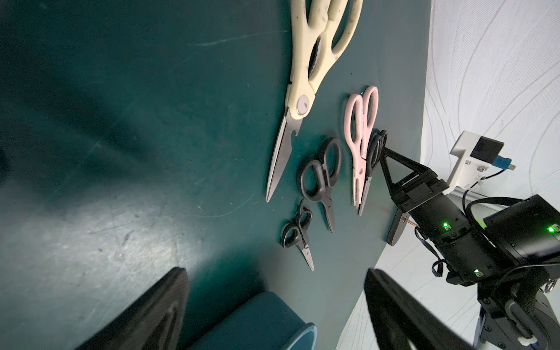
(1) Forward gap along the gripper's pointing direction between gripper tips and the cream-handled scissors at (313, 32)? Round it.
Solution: 0.11 metres in the pointing direction.
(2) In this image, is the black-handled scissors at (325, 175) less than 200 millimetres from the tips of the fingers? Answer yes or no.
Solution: Yes.
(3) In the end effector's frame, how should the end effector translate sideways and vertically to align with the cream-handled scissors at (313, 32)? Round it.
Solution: Aligning the claw with the cream-handled scissors at (313, 32) in the tool frame takes 0.03 metres right and 0.11 metres up.
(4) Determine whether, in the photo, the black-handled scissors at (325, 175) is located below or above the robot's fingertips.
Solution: In the photo, the black-handled scissors at (325, 175) is above the robot's fingertips.
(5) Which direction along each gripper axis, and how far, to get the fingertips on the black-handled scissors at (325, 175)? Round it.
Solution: It's 0.06 metres right, 0.02 metres down and 0.14 metres forward.
